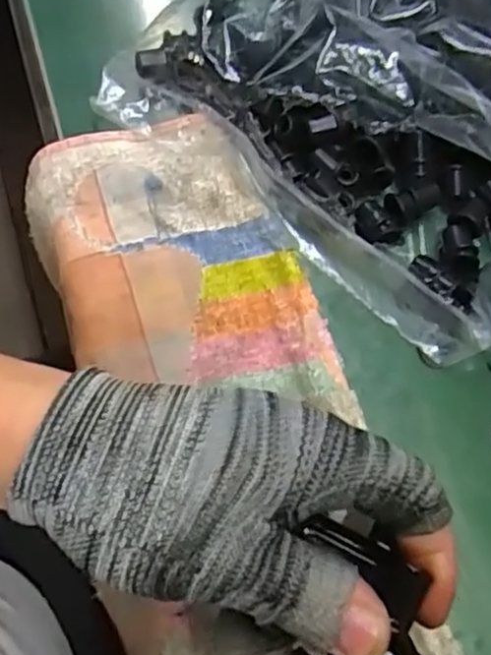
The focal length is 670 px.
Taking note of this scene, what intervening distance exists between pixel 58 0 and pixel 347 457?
12.85 inches

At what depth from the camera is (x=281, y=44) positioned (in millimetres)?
315

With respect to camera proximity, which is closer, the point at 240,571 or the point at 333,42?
the point at 240,571

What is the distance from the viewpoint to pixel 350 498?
0.689ft

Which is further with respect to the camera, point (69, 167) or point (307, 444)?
point (69, 167)

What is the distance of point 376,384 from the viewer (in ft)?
1.03

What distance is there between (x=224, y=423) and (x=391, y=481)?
0.06 meters

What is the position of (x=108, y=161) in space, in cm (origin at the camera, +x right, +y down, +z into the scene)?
(-6.7, -8.2, 33.6)

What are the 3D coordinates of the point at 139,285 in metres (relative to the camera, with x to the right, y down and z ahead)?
(-0.050, -0.020, 0.322)

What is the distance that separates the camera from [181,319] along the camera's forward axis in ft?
1.04

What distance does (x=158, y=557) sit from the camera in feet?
0.64

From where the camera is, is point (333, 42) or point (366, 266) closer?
point (333, 42)

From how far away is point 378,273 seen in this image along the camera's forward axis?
33.6 centimetres

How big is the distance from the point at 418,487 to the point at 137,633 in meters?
0.21

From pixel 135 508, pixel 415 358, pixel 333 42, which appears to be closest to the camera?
pixel 135 508

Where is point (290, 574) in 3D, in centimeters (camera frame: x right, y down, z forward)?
(1.4, 7.3, 20.0)

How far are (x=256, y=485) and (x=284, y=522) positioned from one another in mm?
23

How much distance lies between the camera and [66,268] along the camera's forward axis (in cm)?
32.6

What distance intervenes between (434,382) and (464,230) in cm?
7.8

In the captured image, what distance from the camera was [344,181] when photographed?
1.089ft

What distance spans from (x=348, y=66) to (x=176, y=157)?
9.8 centimetres

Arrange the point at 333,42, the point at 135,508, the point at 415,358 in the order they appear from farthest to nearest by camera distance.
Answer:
the point at 415,358 → the point at 333,42 → the point at 135,508

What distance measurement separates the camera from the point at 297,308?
319 millimetres
